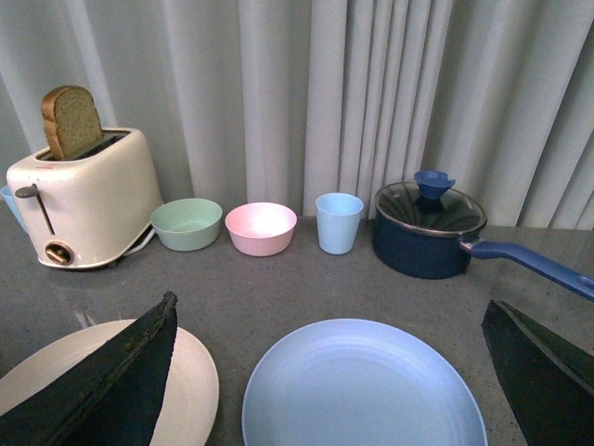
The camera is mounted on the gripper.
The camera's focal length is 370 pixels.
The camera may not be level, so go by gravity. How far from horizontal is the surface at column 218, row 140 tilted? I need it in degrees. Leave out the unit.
89
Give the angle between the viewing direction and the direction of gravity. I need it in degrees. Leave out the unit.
59
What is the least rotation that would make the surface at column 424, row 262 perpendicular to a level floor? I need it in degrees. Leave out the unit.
4
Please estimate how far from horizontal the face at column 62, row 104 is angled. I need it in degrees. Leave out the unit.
87
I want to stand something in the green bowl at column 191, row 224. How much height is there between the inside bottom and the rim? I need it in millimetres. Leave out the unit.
35
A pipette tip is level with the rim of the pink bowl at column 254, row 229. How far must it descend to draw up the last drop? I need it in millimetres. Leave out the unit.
38
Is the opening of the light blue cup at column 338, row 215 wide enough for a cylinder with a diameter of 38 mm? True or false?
True
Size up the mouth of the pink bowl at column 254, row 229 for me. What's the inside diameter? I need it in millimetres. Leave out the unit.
108
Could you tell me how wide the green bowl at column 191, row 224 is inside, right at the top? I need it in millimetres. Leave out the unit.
110
